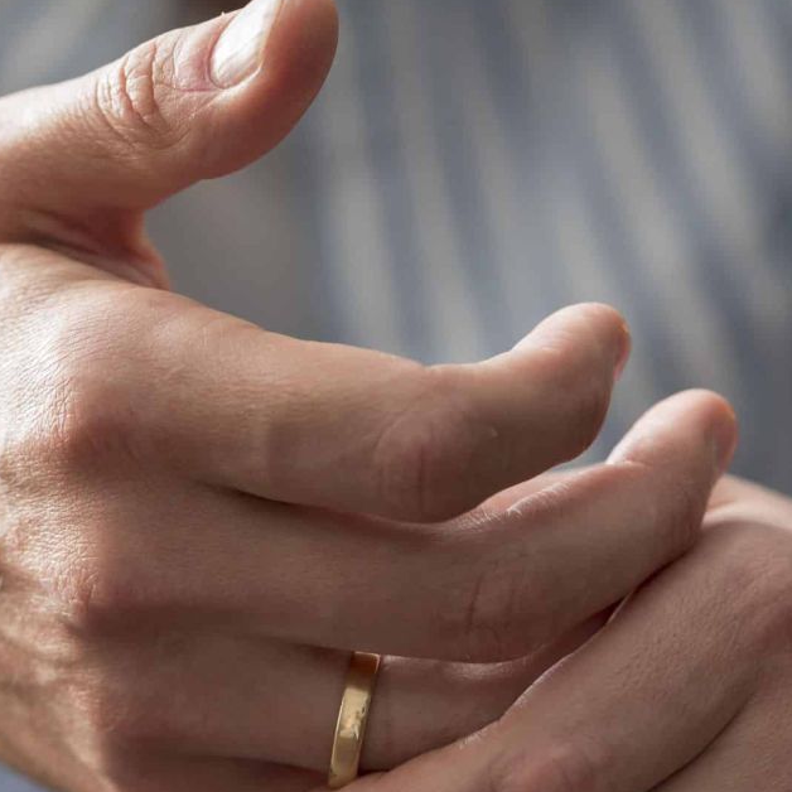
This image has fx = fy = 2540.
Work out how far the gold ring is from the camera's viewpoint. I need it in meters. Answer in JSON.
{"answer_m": 0.372}
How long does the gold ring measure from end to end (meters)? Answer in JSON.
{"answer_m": 0.020}
